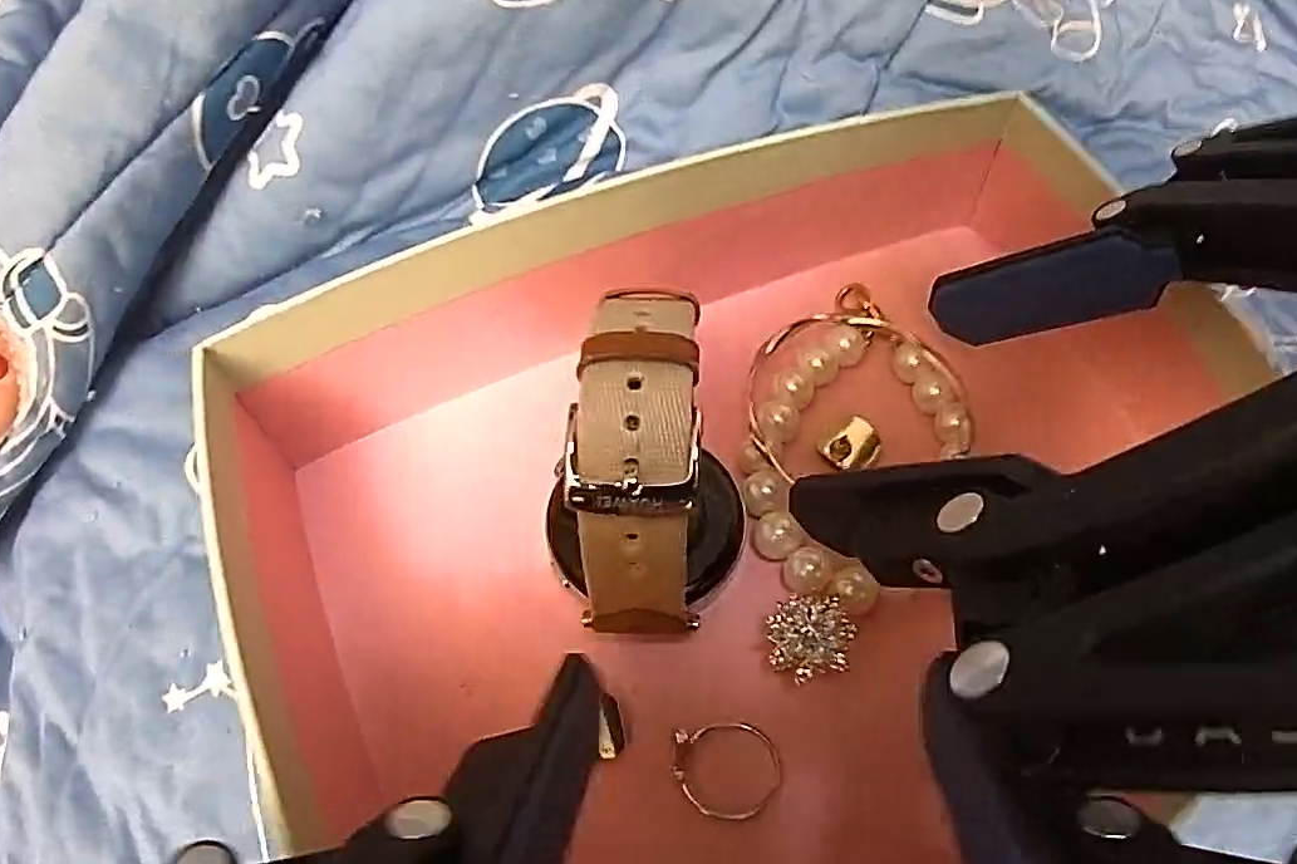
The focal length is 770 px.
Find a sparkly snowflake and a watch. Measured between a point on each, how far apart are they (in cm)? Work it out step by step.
Sparkly snowflake: at (814, 639), depth ≈ 14.8 cm
Watch: at (633, 476), depth ≈ 10.5 cm
Difference across the image ≈ 4.3 cm
Depth difference = 14.8 - 10.5 = 4.3 cm
Distance = √(difference across the image² + depth difference²) = √(4.3² + 4.3²) = 6.1 cm
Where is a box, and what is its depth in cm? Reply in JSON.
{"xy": [358, 313], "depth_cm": 13.1}
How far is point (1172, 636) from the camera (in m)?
0.068
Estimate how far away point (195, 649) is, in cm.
12.9
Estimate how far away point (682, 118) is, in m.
0.210
